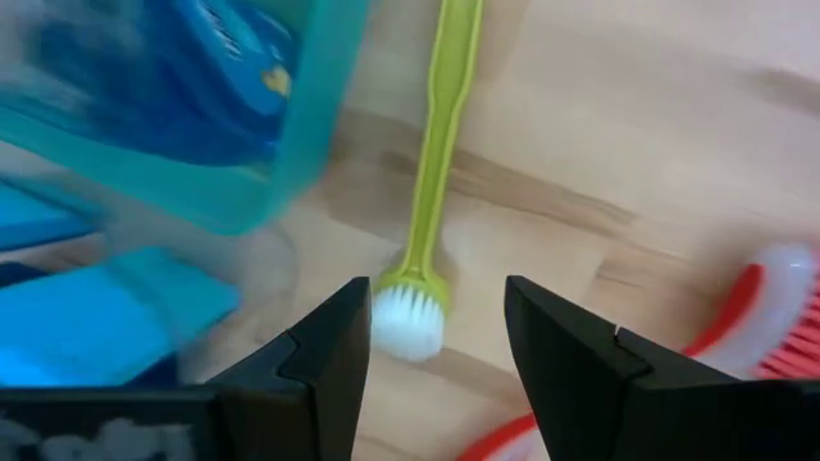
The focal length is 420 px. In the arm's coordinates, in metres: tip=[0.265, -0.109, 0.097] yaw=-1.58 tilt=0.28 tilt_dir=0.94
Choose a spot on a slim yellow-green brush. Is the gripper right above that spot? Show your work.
Slim yellow-green brush: pixel (429, 192)
Spot straight below the gripper: (477, 224)
Gap right in the image ≈ -0.021 m
Gap up in the image ≈ 0.018 m
Image right, in the arm's axes = (cos(yaw), sin(yaw)) = (cos(-1.58), sin(-1.58)) = (-0.009, -1.000)
Image up, in the arm's axes = (-sin(yaw), cos(yaw)) = (1.000, -0.009)
Move = gap right × image right + gap up × image up = -0.021 × (-0.009, -1.000) + 0.018 × (1.000, -0.009) = (0.018, 0.021) m
New position = tip + move = (0.265, -0.109) + (0.018, 0.021) = (0.283, -0.088) m
Length of the move = √(0.018² + 0.021²) = 0.028 m
Lined up (within 0.02 m)? 0.028 ≥ 0.02, so no
